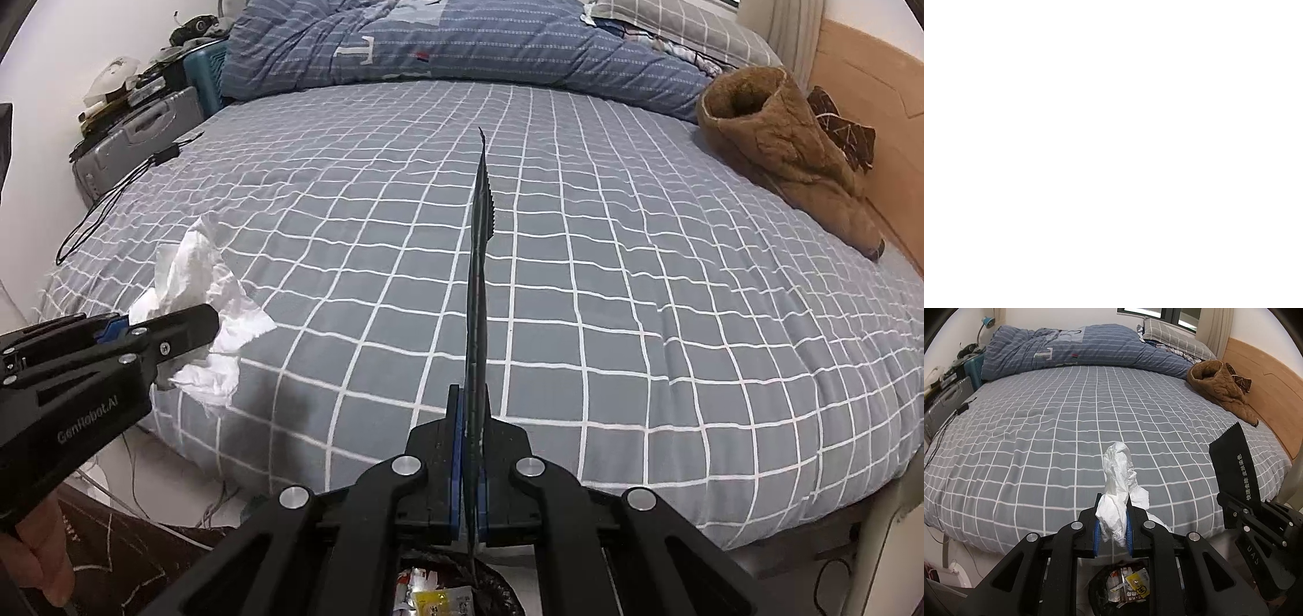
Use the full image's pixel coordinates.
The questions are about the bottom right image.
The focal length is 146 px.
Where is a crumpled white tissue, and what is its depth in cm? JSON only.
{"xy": [1118, 487], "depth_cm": 10.0}
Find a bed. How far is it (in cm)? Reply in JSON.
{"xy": [1065, 414], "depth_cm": 35.0}
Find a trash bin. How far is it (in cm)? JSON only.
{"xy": [1113, 588], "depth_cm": 41.3}
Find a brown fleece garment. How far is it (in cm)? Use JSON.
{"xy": [1222, 388], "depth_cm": 50.6}
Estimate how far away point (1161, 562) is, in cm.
4.8
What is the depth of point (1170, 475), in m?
0.248
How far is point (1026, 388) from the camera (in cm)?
49.4
